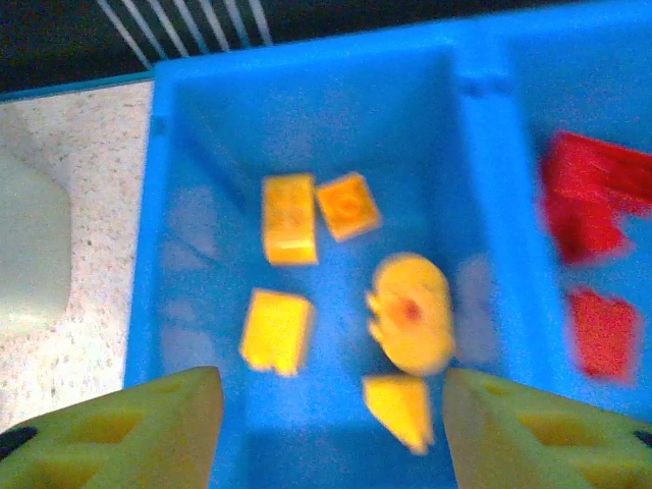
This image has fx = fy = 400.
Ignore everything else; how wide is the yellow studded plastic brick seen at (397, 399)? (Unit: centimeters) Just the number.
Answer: 2.7
